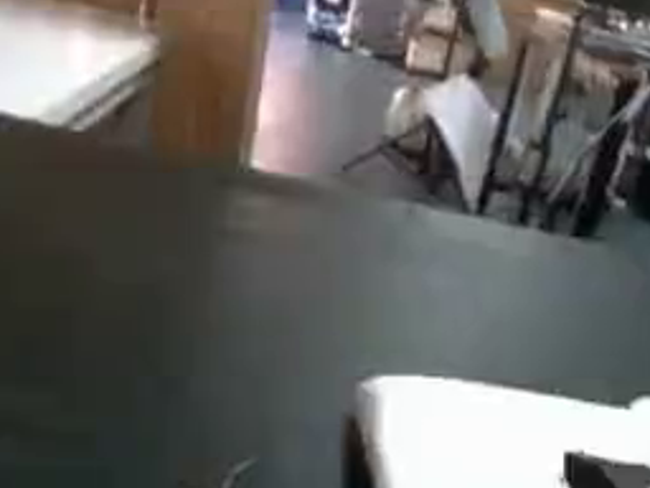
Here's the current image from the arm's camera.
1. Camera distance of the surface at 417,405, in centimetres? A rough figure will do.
Roughly 34 cm.
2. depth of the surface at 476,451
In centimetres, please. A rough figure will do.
Roughly 32 cm.
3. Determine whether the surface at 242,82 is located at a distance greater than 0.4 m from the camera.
Yes.
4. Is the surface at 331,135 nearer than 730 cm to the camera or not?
Yes.
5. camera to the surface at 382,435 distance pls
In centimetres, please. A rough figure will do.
Roughly 32 cm.
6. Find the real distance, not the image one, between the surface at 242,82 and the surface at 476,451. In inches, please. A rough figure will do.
Roughly 32 in.
